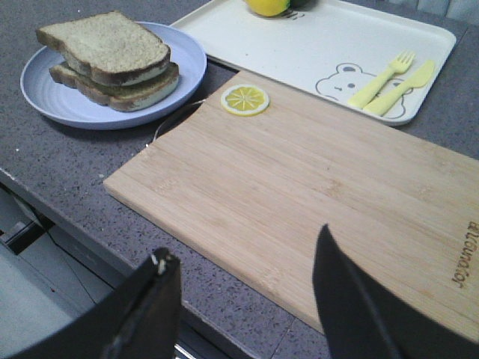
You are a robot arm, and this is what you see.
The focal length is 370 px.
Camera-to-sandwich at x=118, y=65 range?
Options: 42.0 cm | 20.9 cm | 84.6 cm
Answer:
42.0 cm
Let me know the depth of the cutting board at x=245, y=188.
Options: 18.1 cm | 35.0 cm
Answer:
35.0 cm
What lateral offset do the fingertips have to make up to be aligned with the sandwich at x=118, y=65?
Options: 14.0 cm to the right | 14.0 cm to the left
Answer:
14.0 cm to the left
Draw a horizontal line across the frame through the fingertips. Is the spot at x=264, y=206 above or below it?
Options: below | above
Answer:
above
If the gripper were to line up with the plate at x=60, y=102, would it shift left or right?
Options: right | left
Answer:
left
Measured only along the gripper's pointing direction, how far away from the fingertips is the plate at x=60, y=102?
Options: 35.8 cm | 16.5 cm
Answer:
35.8 cm
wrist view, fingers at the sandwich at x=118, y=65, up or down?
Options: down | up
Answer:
up
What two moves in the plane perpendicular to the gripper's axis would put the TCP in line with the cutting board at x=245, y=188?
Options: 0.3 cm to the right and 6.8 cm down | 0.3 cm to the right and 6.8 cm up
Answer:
0.3 cm to the right and 6.8 cm down
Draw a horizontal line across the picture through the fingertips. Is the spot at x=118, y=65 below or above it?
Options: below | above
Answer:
above
